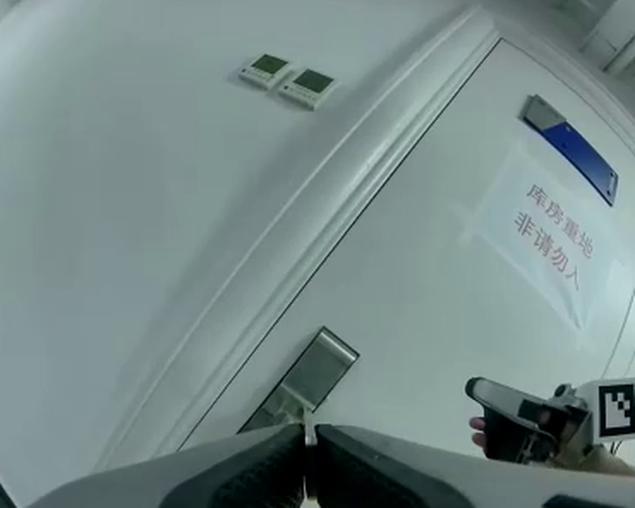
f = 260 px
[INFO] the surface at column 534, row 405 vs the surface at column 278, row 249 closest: surface at column 534, row 405
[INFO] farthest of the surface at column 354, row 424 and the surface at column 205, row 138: surface at column 205, row 138
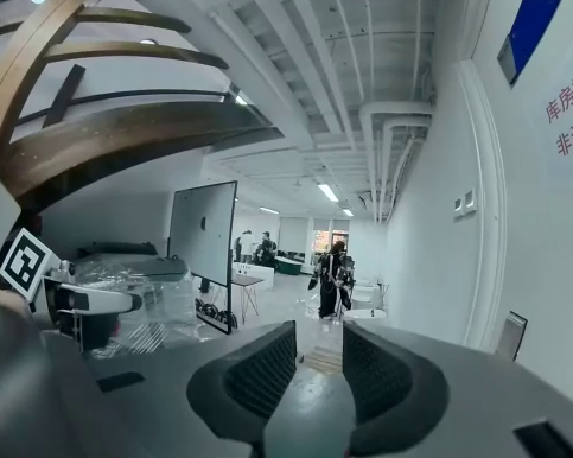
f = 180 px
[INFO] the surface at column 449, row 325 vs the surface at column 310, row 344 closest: surface at column 449, row 325
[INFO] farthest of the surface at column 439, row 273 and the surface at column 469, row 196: surface at column 439, row 273
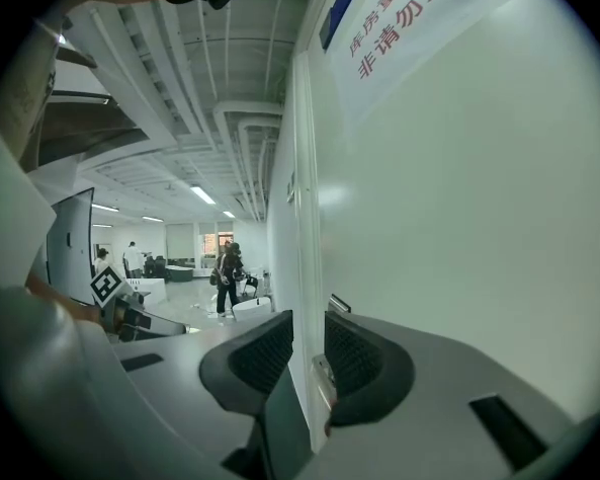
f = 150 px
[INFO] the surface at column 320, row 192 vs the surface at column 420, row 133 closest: surface at column 420, row 133
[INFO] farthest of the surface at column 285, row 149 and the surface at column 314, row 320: surface at column 285, row 149
